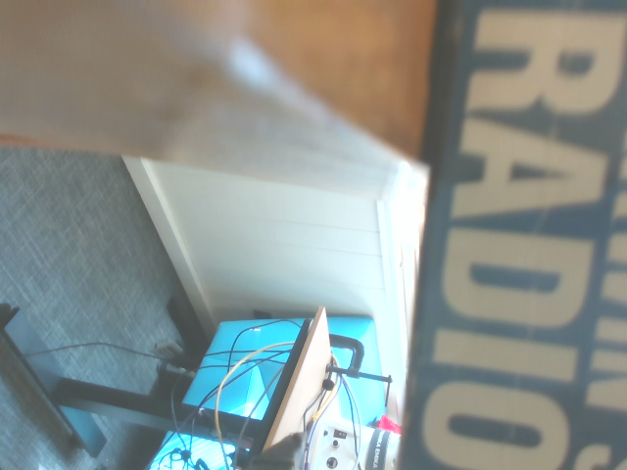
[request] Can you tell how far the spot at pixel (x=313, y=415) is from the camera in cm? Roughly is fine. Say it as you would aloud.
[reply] one hundred twenty-five centimetres
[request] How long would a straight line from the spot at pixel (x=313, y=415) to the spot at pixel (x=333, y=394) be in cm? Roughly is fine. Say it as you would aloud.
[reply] eleven centimetres
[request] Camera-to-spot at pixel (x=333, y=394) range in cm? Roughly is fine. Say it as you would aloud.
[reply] one hundred thirty-four centimetres
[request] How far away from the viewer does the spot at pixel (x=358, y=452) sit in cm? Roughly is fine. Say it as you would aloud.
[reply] one hundred thirty-one centimetres
